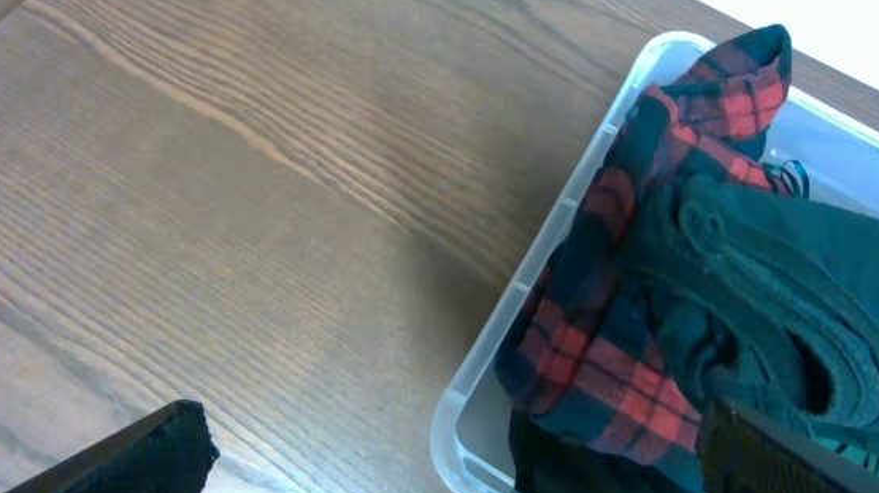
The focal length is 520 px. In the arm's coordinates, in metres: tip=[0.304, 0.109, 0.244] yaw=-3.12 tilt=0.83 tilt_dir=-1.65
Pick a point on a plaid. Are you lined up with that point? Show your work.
Plaid: at (581, 370)
Where the gripper would land, going straight down: (394, 437)
Error right in the image ~ 0.082 m
Error up in the image ~ 0.029 m
Image right, in the arm's axes = (cos(yaw), sin(yaw)) = (cos(-3.12), sin(-3.12)) = (-1.000, -0.022)
Image up, in the arm's axes = (-sin(yaw), cos(yaw)) = (0.022, -1.000)
Move = error right * image right + error up * image up = 0.082 * (-1.000, -0.022) + 0.029 * (0.022, -1.000) = (-0.081, -0.031) m
New position = tip + move = (0.304, 0.109) + (-0.081, -0.031) = (0.223, 0.078) m
Length of the move = sqrt((-0.081)**2 + (-0.031)**2) = 0.087 m
Lined up (within 0.02 m)? 0.087 >= 0.02, so no
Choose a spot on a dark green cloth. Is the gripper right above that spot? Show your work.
Dark green cloth: at (795, 284)
Where the gripper would land, going straight down: (394, 437)
Error right in the image ~ 0.158 m
Error up in the image ~ 0.060 m
Image right, in the arm's axes = (cos(yaw), sin(yaw)) = (cos(-3.12), sin(-3.12)) = (-1.000, -0.022)
Image up, in the arm's axes = (-sin(yaw), cos(yaw)) = (0.022, -1.000)
Move = error right * image right + error up * image up = 0.158 * (-1.000, -0.022) + 0.060 * (0.022, -1.000) = (-0.157, -0.063) m
New position = tip + move = (0.304, 0.109) + (-0.157, -0.063) = (0.147, 0.046) m
Length of the move = sqrt((-0.157)**2 + (-0.063)**2) = 0.169 m
Lined up (within 0.02 m)? 0.169 >= 0.02, so no
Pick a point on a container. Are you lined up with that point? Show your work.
Container: at (873, 178)
Where the gripper would land, going straight down: (394, 437)
Error right in the image ~ 0.264 m
Error up in the image ~ 0.141 m
Image right, in the arm's axes = (cos(yaw), sin(yaw)) = (cos(-3.12), sin(-3.12)) = (-1.000, -0.022)
Image up, in the arm's axes = (-sin(yaw), cos(yaw)) = (0.022, -1.000)
Move = error right * image right + error up * image up = 0.264 * (-1.000, -0.022) + 0.141 * (0.022, -1.000) = (-0.261, -0.147) m
New position = tip + move = (0.304, 0.109) + (-0.261, -0.147) = (0.043, -0.038) m
Length of the move = sqrt((-0.261)**2 + (-0.147)**2) = 0.300 m
Lined up (within 0.02 m)? 0.300 >= 0.02, so no
